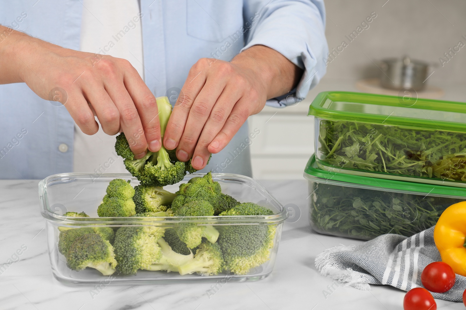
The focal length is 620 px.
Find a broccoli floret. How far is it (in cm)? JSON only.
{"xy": [154, 161], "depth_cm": 61.5}
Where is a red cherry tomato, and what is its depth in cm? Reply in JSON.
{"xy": [438, 277], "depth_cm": 54.2}
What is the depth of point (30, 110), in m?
0.818
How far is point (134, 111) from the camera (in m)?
0.572
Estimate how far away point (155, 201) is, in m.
0.601
